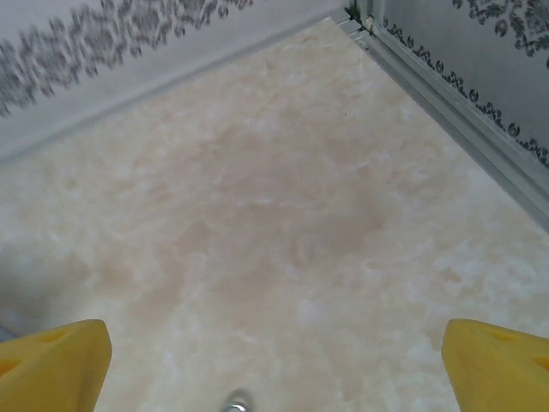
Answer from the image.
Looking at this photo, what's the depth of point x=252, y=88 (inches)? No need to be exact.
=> roughly 16 in
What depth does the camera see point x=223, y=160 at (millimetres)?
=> roughly 352 mm
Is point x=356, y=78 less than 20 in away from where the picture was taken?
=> yes
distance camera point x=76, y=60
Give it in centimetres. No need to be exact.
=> roughly 40 cm
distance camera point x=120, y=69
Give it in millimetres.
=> roughly 424 mm
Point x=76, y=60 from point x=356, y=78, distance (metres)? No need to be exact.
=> roughly 0.33 m
